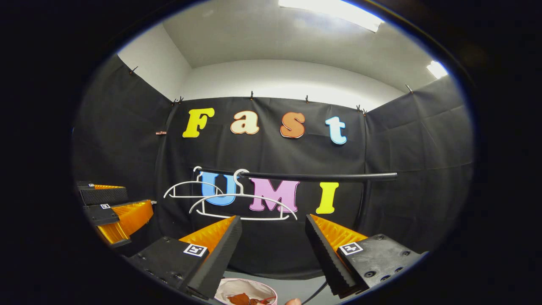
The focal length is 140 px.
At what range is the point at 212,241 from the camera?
79 millimetres
